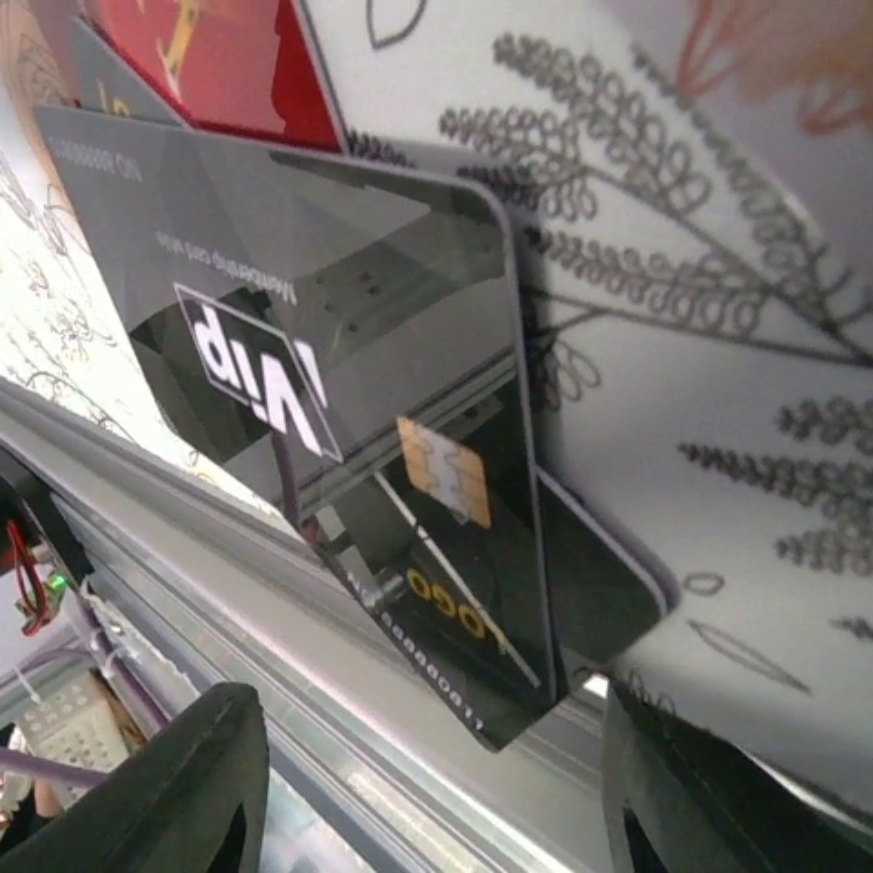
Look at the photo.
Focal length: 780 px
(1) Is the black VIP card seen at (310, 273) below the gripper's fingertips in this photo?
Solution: no
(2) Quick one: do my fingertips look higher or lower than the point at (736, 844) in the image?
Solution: higher
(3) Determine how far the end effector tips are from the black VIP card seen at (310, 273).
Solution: roughly 5.6 cm
